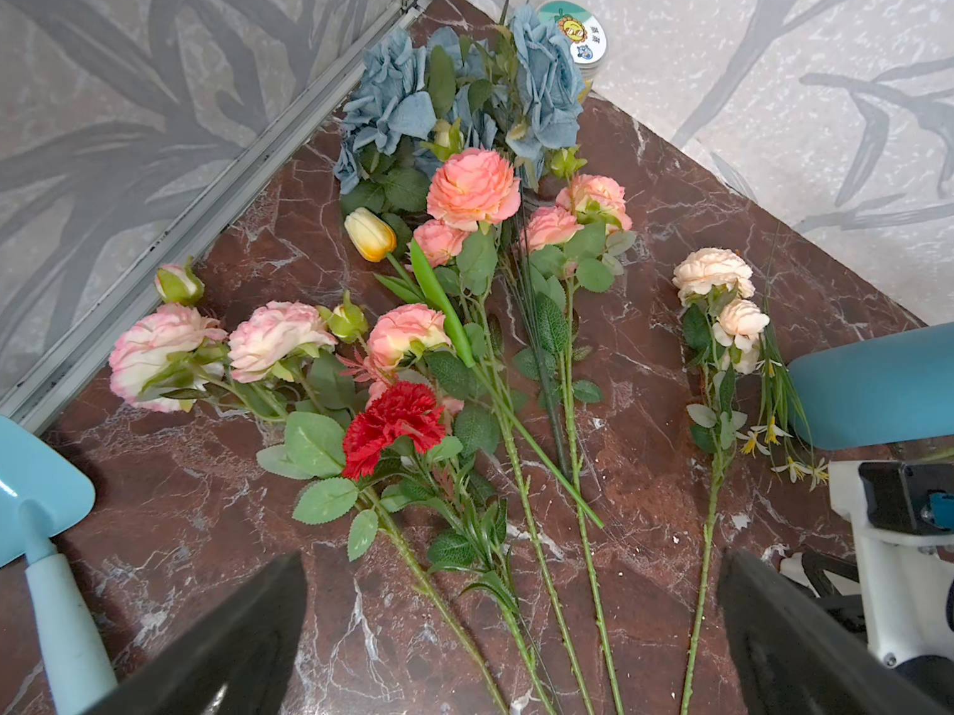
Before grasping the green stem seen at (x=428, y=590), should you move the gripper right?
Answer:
no
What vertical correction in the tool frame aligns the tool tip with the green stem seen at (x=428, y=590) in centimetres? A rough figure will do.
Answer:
down 21 centimetres
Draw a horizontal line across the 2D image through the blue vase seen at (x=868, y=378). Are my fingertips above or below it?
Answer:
below
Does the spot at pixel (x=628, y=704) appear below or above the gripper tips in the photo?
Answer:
below
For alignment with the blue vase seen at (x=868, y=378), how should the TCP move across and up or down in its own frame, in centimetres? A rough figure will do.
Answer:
right 33 centimetres; down 12 centimetres
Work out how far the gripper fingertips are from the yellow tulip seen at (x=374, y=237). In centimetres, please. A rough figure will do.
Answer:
approximately 31 centimetres
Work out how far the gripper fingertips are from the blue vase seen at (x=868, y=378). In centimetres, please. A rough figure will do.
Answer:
approximately 44 centimetres
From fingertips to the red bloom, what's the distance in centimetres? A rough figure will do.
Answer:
approximately 19 centimetres
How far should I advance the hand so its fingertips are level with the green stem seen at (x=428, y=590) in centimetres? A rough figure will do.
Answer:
approximately 14 centimetres
